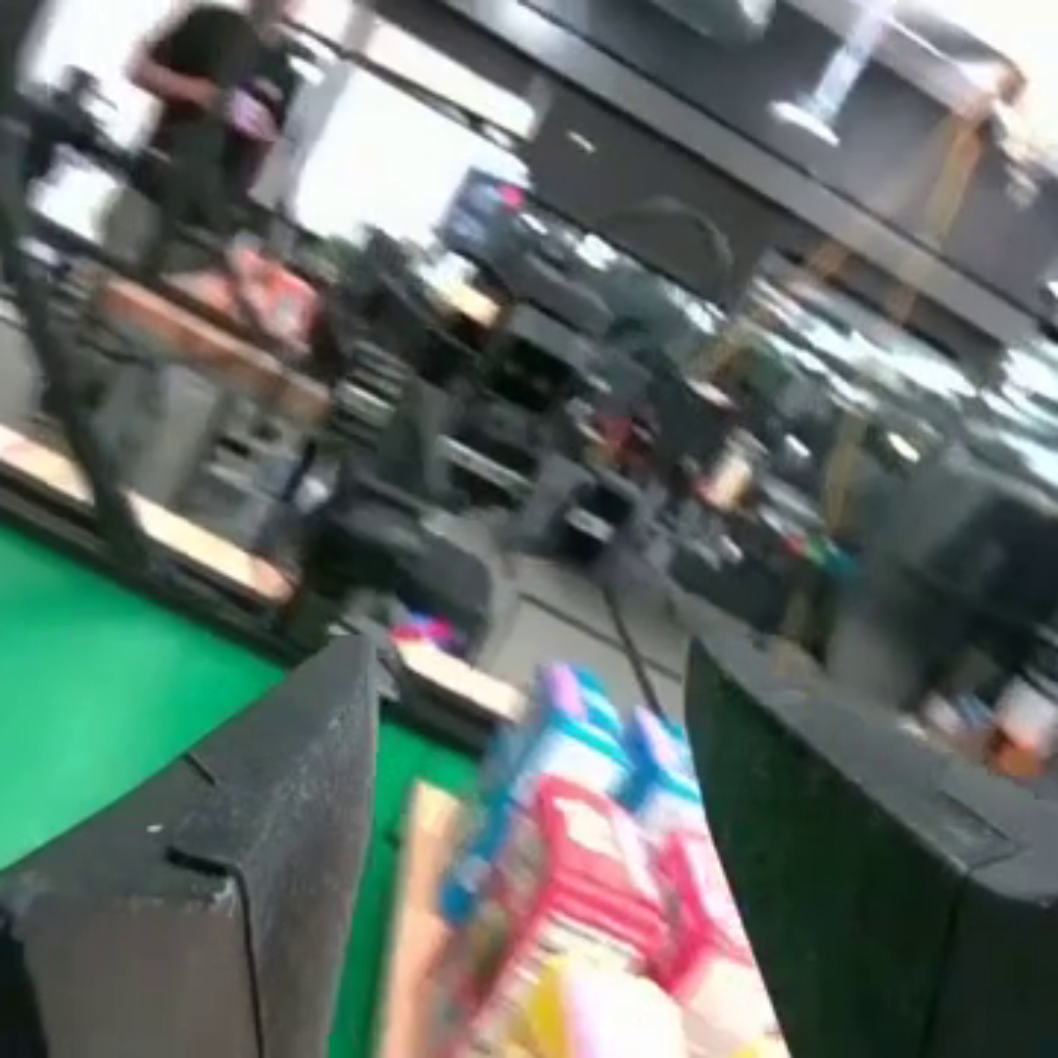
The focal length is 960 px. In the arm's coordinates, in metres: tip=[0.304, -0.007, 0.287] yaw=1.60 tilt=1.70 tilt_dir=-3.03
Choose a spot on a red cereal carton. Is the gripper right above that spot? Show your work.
Red cereal carton: pixel (571, 906)
Spot straight below the gripper: below the picture
Error right in the picture ≈ 0.103 m
Error up in the picture ≈ 0.202 m
Picture right, in the arm's axes = (cos(yaw), sin(yaw)) = (cos(1.60), sin(1.60)) = (-0.029, 1.000)
Picture up, in the arm's axes = (-sin(yaw), cos(yaw)) = (-1.000, -0.029)
Move = error right × picture right + error up × picture up = 0.103 × (-0.029, 1.000) + 0.202 × (-1.000, -0.029) = (-0.205, 0.097) m
New position = tip + move = (0.304, -0.007) + (-0.205, 0.097) = (0.099, 0.090) m
Distance to move = √((-0.205)² + 0.097²) = 0.227 m
Lined up (within 0.02 m)? 0.227 ≥ 0.02, so no
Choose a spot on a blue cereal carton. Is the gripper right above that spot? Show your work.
Blue cereal carton: pixel (559, 745)
Spot straight below the gripper: below the picture
Error right in the picture ≈ 0.103 m
Error up in the picture ≈ 0.318 m
Picture right, in the arm's axes = (cos(yaw), sin(yaw)) = (cos(1.60), sin(1.60)) = (-0.029, 1.000)
Picture up, in the arm's axes = (-sin(yaw), cos(yaw)) = (-1.000, -0.029)
Move = error right × picture right + error up × picture up = 0.103 × (-0.029, 1.000) + 0.318 × (-1.000, -0.029) = (-0.321, 0.094) m
New position = tip + move = (0.304, -0.007) + (-0.321, 0.094) = (-0.017, 0.087) m
Distance to move = √((-0.321)² + 0.094²) = 0.334 m
Lined up (within 0.02 m)? 0.334 ≥ 0.02, so no
